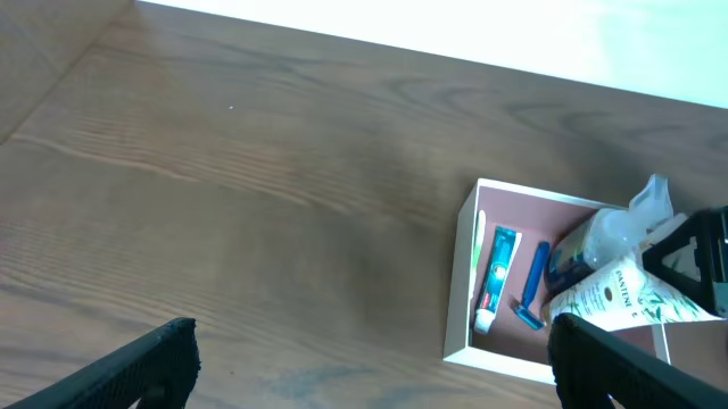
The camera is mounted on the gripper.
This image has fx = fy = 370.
Ignoring sideways offset, the white Pantene tube at pixel 620,299 is ahead of the fingertips along the gripper's axis by 17.7 cm.
Distance from the fingertips to the blue razor at pixel 524,314: 39.8 cm.
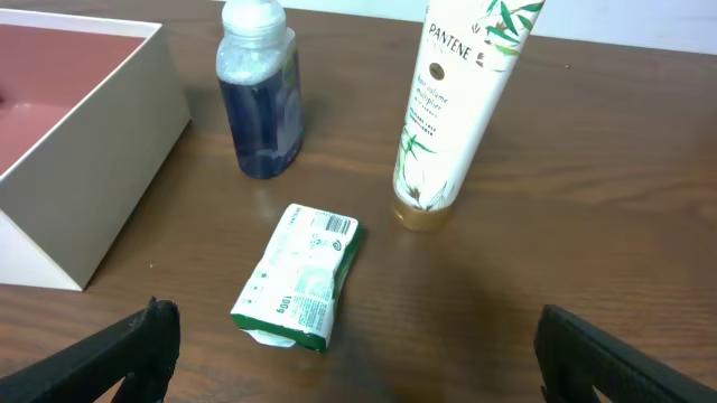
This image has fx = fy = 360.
Ignoring sideways offset, the white Pantene tube at pixel 476,29 is ahead of the fingertips along the gripper's axis by 11.1 cm.
Distance from the fingertips to the green-white packet at pixel 285,307: 11.2 cm.
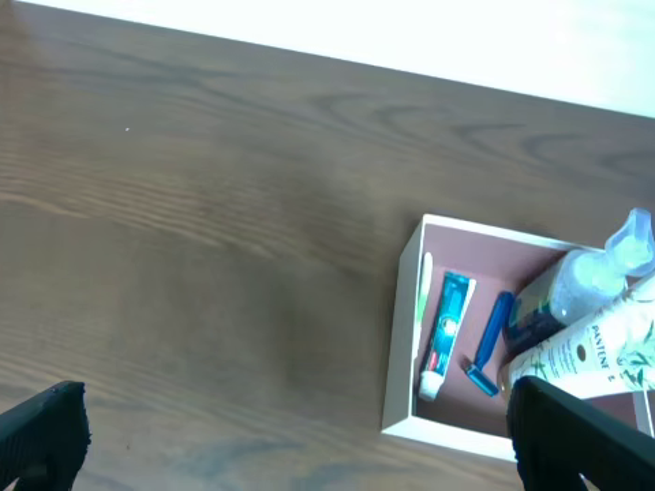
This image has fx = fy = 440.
Ignoring sideways offset, the white Pantene tube at pixel 639,347 is ahead of the fingertips along the gripper's axis by 15.8 cm.
Distance from the fingertips to the blue razor at pixel 502,306: 43.8 cm.
